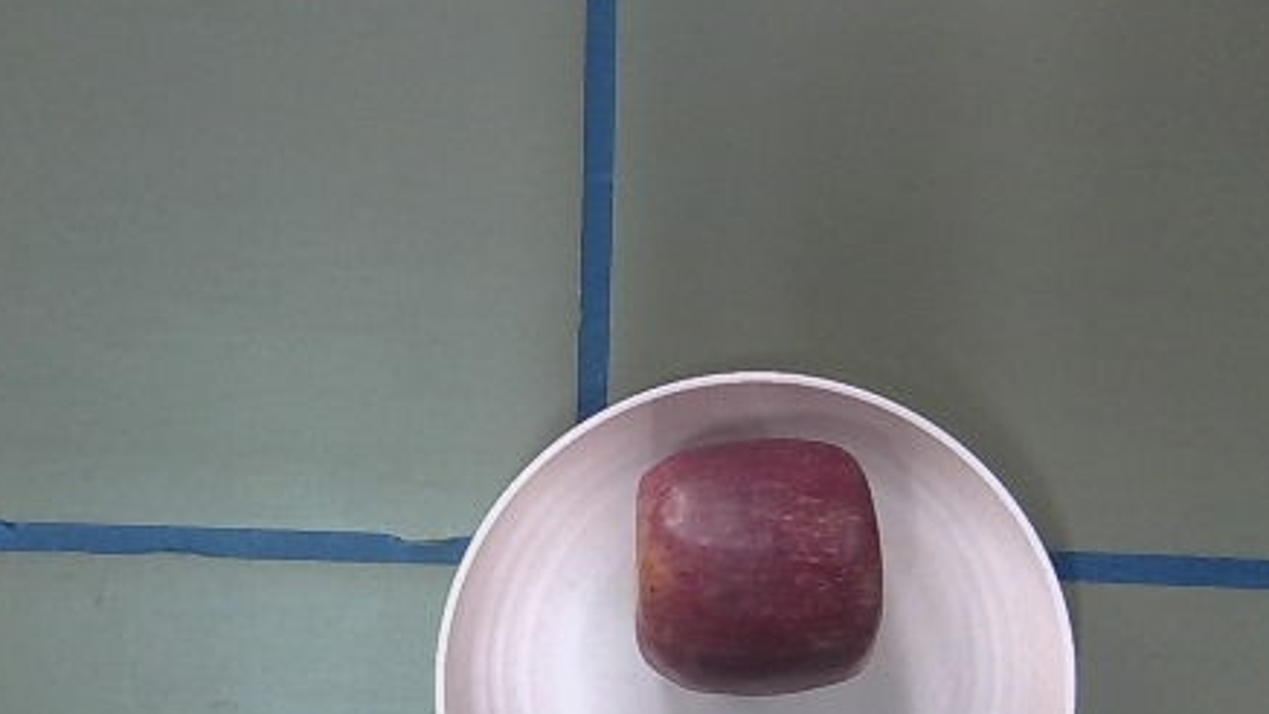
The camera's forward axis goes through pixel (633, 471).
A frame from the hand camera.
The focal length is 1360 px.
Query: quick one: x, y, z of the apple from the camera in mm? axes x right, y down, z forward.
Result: (33, 16, 363)
